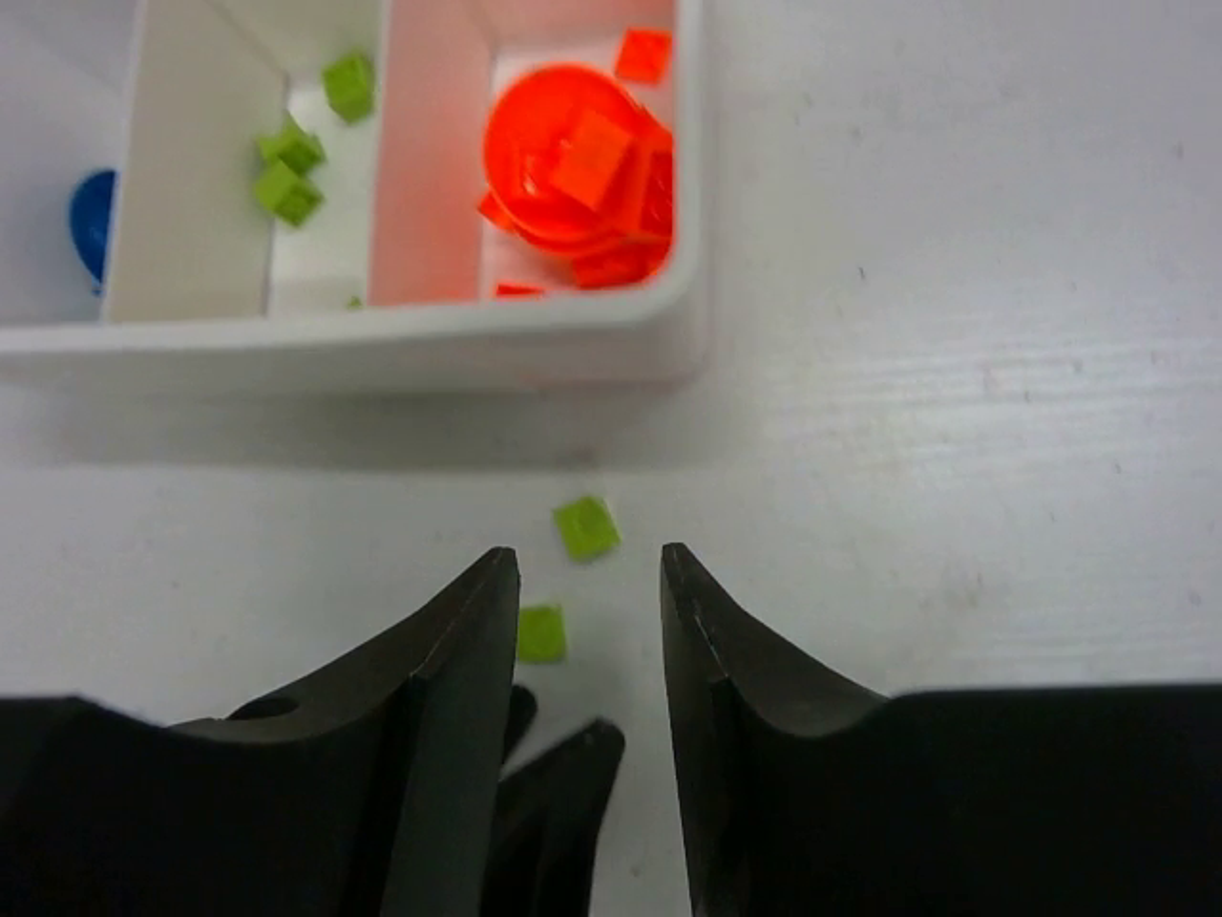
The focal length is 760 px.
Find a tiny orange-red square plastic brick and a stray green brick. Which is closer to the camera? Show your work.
Tiny orange-red square plastic brick: at (596, 151), depth ≈ 20.5 cm
Stray green brick: at (587, 526), depth ≈ 22.7 cm
Compare the depths: 20.5 < 22.7
Answer: tiny orange-red square plastic brick
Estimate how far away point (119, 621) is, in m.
0.287
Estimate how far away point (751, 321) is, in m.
0.232
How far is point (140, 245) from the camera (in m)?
0.222
